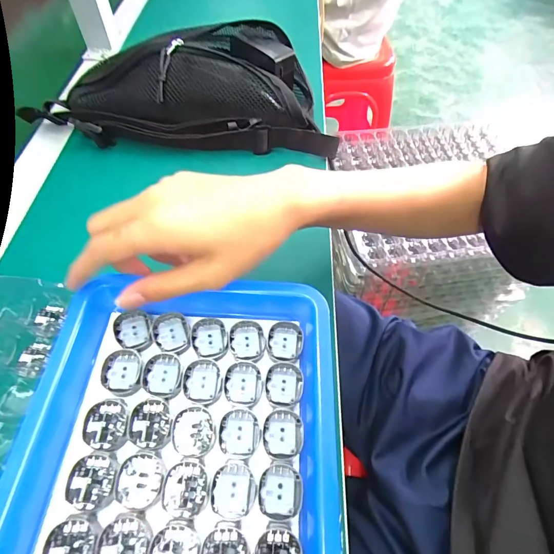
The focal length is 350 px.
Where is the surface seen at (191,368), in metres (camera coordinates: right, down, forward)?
(-0.057, 0.061, 0.236)

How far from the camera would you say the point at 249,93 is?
378 millimetres

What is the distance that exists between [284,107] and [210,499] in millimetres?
361

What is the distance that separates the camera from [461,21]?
1923 millimetres

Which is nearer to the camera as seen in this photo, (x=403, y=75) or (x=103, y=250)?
(x=103, y=250)

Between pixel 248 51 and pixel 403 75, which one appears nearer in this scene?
pixel 248 51

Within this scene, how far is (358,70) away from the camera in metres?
0.953

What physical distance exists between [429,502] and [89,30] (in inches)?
27.10

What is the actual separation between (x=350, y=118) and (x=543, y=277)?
1.289 m

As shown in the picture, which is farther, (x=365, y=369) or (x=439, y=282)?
(x=439, y=282)

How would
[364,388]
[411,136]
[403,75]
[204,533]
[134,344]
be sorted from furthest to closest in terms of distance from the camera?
[403,75]
[411,136]
[364,388]
[134,344]
[204,533]

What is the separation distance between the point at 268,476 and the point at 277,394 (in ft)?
0.154

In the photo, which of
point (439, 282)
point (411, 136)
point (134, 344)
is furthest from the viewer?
point (411, 136)

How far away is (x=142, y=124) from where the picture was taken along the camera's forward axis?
38.1 centimetres

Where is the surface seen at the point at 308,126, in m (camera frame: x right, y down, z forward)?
(0.036, -0.171, 0.402)

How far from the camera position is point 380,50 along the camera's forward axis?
0.944 metres

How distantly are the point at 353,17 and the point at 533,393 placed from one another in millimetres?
905

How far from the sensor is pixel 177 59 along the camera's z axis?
39.1cm

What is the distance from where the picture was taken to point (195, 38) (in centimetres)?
39.6

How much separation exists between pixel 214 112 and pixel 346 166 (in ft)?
1.004

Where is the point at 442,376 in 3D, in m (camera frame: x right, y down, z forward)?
(0.169, 0.102, 0.360)

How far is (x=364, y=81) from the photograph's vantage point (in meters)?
0.988

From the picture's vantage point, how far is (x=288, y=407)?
0.225m
